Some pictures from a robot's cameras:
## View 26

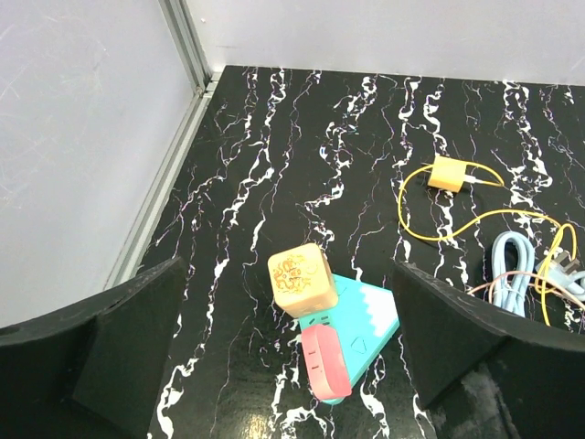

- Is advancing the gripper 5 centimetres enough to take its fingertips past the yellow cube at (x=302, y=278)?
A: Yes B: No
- B
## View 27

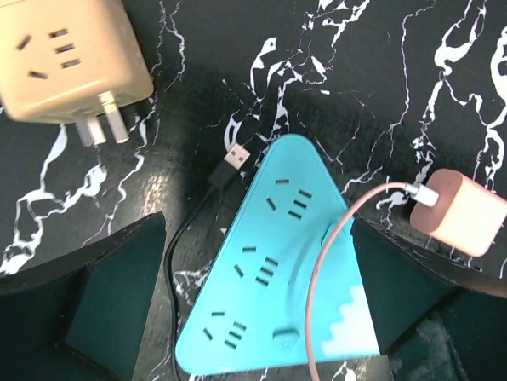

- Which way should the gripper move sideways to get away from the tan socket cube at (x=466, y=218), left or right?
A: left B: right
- A
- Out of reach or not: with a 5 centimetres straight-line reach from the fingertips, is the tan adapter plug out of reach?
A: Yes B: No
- A
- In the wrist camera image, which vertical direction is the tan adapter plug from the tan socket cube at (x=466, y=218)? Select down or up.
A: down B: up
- B
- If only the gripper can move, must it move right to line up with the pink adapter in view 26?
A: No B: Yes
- B
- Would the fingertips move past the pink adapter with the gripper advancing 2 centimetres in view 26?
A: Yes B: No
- B
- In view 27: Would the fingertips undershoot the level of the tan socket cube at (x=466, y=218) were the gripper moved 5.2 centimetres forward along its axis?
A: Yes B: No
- B
